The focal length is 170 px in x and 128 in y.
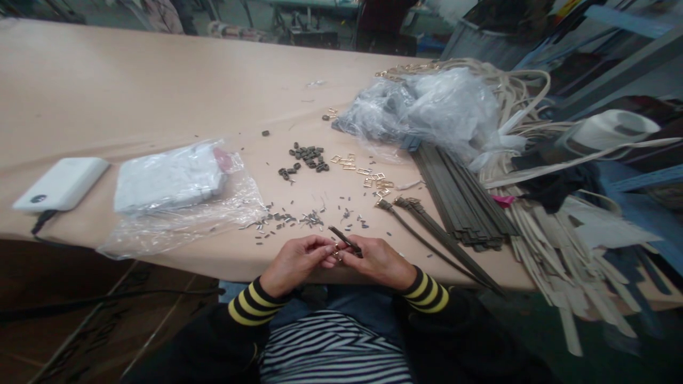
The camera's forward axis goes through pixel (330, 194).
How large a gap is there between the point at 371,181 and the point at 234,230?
0.300 m

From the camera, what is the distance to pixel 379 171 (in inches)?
15.90

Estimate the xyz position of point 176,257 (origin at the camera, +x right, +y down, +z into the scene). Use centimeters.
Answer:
(-25.6, 13.9, 28.1)

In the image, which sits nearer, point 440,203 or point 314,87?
point 440,203

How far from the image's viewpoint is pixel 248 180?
1.189 feet

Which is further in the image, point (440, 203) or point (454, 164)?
point (454, 164)

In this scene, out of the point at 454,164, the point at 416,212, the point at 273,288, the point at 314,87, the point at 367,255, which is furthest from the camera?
the point at 314,87

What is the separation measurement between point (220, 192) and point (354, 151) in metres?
0.331

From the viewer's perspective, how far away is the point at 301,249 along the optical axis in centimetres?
23.8

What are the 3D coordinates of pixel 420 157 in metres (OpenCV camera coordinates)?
(0.220, -0.123, 0.418)

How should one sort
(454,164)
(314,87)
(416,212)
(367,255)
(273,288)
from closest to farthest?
(273,288), (367,255), (416,212), (454,164), (314,87)

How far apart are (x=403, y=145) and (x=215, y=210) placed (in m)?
0.458

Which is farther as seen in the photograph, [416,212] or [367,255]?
[416,212]

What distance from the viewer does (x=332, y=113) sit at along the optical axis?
1.721 ft

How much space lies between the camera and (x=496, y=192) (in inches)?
13.50

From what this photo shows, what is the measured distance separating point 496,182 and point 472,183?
38mm

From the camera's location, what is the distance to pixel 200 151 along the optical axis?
1.134 feet

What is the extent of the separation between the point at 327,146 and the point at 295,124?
0.144 m

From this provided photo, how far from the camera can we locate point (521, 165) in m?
0.324

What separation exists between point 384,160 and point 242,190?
0.337m

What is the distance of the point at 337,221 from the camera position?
0.322 meters

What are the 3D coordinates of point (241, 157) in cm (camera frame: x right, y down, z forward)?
(-21.1, -11.8, 40.0)

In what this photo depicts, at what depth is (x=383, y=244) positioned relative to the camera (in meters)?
0.231
